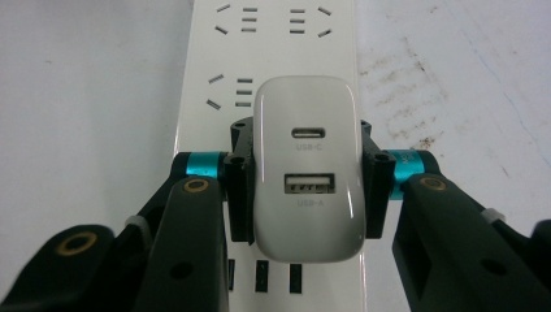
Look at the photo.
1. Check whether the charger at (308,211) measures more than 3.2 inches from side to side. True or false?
false
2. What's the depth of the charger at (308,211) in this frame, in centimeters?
approx. 9 centimeters
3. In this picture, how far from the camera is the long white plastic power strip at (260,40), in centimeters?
approx. 14 centimeters
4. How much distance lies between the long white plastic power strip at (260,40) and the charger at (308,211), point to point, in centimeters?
approx. 10 centimeters
